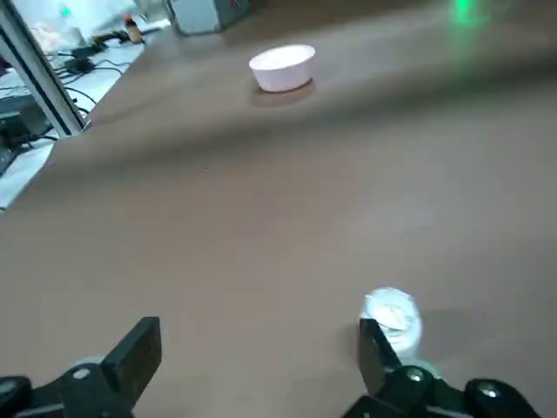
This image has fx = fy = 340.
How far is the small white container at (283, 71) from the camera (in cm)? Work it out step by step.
True size ≈ 10.1 cm
Edges: (254, 74), (311, 63)
Size in pixels = √((311 − 254)² + (74 − 63)²) = 58 px
Depth = focal length × true size / size in pixels = 340 × 10.1 / 58 = 59.2 cm
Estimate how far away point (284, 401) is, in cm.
21.2
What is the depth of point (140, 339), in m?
0.120
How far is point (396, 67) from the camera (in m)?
0.586
